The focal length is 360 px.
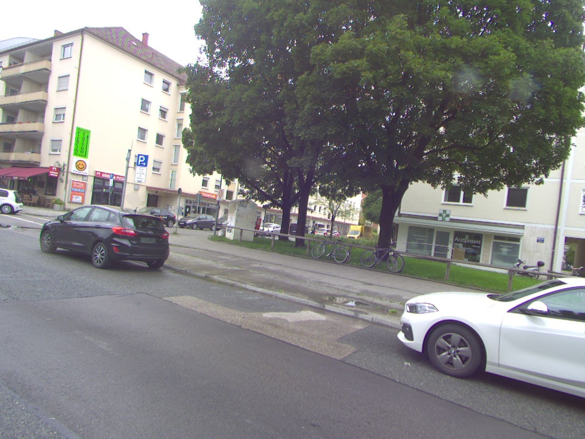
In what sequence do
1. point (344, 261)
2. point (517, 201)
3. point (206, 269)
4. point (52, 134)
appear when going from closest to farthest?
point (206, 269) → point (344, 261) → point (517, 201) → point (52, 134)

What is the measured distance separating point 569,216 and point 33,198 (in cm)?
4019

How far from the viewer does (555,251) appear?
73.6 ft

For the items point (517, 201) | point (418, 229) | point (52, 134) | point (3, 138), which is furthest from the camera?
point (3, 138)

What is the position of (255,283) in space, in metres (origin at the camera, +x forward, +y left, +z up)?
(8.94, 0.90, -1.53)

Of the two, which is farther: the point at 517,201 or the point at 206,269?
the point at 517,201

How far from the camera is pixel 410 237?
27488mm

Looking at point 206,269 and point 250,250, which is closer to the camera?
point 206,269

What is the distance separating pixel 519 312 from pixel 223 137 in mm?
15832

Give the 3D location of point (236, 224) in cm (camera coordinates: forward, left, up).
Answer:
(1888, 289, -26)

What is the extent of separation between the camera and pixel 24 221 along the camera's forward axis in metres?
18.9

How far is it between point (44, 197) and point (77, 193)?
3443mm

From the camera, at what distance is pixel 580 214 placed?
2201cm

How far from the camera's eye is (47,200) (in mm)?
33214

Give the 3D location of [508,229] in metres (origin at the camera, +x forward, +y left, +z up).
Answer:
(23.33, -14.36, -0.65)

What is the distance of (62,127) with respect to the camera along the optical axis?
32653 mm

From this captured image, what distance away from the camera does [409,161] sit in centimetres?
1254

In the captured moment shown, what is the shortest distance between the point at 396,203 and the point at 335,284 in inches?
258

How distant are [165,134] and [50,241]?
3131cm

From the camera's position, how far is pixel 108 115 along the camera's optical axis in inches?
1336

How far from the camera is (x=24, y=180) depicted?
3070cm

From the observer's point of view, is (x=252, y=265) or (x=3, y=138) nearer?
(x=252, y=265)

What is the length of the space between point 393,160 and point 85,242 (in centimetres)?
1036
